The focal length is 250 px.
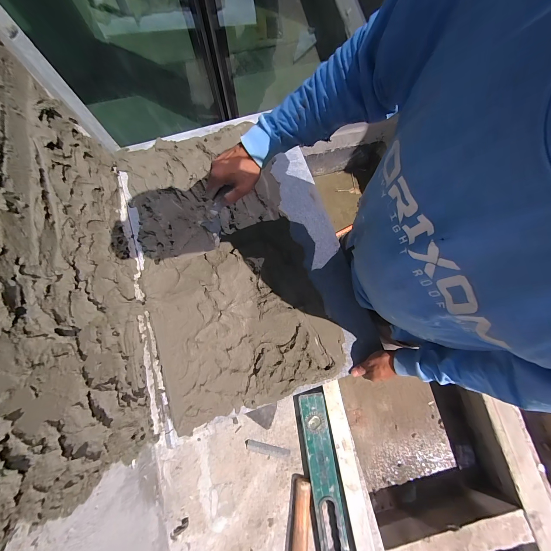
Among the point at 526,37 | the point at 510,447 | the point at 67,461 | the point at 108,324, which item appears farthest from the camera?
the point at 510,447

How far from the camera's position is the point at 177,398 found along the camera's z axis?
22.25 inches

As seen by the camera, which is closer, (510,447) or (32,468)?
(32,468)

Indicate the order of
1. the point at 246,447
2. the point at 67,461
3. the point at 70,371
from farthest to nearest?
the point at 246,447
the point at 70,371
the point at 67,461

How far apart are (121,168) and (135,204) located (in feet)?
0.404

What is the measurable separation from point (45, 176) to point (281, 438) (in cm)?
72.2

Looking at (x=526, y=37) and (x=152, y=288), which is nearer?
(x=526, y=37)

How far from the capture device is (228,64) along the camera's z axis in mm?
1399

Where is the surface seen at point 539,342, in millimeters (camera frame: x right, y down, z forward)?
(209, 53, 201)

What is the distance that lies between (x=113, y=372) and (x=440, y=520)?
4.900 ft

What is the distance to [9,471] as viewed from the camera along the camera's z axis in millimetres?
281

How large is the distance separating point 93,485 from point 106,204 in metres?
0.573

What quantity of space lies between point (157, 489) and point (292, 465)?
30.4 centimetres

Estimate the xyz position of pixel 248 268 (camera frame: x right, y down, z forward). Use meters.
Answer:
(-0.069, -0.018, 0.641)

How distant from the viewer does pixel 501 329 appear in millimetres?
222

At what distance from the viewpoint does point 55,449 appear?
33.8 centimetres

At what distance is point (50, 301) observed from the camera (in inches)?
15.56

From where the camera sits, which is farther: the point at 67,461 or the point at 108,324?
the point at 108,324

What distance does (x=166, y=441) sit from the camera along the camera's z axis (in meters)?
0.592

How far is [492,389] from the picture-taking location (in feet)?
1.277

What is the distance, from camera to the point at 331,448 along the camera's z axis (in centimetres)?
57.4

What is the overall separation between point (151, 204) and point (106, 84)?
103.5 cm

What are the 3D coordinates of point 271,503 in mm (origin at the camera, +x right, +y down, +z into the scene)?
(-8, 517, 573)
